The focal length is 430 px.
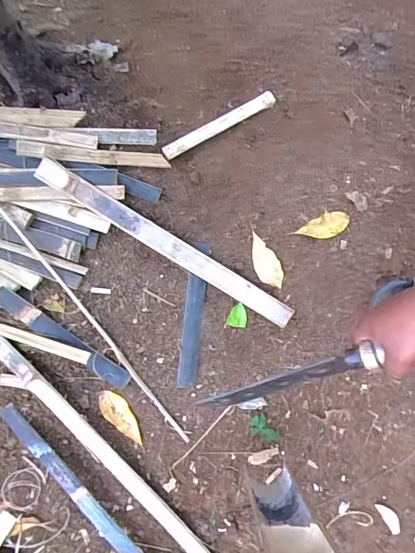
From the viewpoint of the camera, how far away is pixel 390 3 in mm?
920

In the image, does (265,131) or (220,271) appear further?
(265,131)

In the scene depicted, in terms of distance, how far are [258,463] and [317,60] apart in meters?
0.76

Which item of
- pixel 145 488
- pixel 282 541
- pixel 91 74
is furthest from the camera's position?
pixel 91 74

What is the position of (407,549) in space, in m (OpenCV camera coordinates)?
(0.313, 0.428, 0.671)

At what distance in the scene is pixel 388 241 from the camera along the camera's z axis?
0.79m

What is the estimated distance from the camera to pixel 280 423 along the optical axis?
0.71 metres

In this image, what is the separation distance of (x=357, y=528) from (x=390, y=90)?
0.81 metres

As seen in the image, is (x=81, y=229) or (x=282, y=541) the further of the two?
(x=81, y=229)

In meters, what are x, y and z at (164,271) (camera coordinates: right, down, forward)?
(-0.072, -0.008, 0.722)

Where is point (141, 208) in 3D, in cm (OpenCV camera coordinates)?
(-11.1, -11.4, 71.6)

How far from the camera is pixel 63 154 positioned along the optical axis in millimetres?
670

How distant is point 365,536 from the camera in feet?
2.20

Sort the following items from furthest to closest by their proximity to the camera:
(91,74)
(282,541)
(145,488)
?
(91,74) → (145,488) → (282,541)

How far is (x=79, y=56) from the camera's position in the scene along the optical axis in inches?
28.90

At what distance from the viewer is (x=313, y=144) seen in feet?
2.63

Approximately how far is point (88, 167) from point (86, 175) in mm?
18

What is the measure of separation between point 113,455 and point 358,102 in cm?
78.8

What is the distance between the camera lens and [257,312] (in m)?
0.74

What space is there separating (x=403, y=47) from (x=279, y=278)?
0.58 m

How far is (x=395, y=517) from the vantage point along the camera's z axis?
0.68 metres

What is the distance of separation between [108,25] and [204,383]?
705 mm
